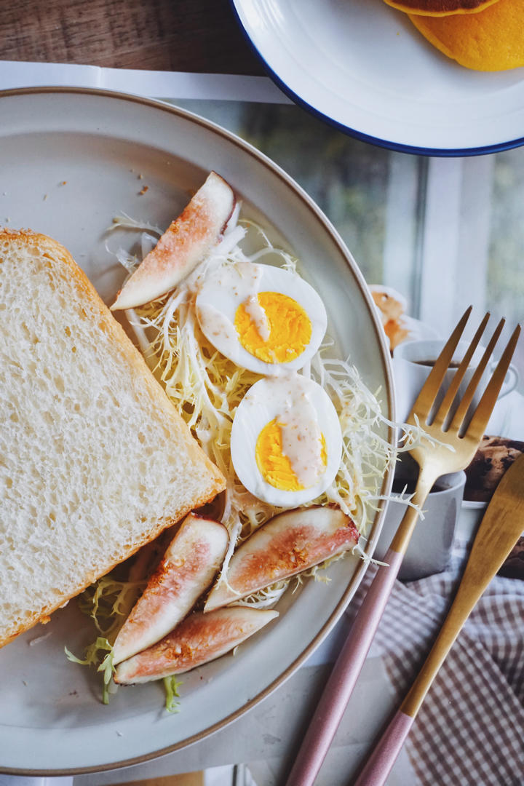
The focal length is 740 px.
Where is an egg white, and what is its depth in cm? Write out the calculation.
Position in the image: (266, 413)
Opposite edges: (278, 505), (286, 375)
Apparent size = sqrt((286 - 278)^2 + (505 - 375)^2) = 130 px
True size ≈ 5.0 cm
Depth = focal length * true size / apparent size = 740 * 5.0 / 130 = 28.5 cm
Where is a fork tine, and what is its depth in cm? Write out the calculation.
Position in the image: (460, 375)
Opposite edges: (436, 424), (488, 312)
Apparent size = sqrt((488 - 436)^2 + (424 - 312)^2) = 123 px
True size ≈ 5.2 cm
Depth = focal length * true size / apparent size = 740 * 5.2 / 123 = 31.3 cm
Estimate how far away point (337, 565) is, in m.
0.292
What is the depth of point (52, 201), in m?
0.296
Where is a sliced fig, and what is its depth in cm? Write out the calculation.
Position in the image: (194, 644)
Opposite edges: (114, 678), (277, 612)
Apparent size = sqrt((277 - 114)^2 + (678 - 612)^2) = 176 px
True size ≈ 6.8 cm
Depth = focal length * true size / apparent size = 740 * 6.8 / 176 = 28.6 cm
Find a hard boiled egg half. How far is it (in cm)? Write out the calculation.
Position in the image: (286, 441)
Opposite edges: (286, 373), (287, 507)
Apparent size = sqrt((287 - 286)^2 + (507 - 373)^2) = 134 px
True size ≈ 5.1 cm
Depth = focal length * true size / apparent size = 740 * 5.1 / 134 = 28.2 cm
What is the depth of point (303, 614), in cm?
29.1
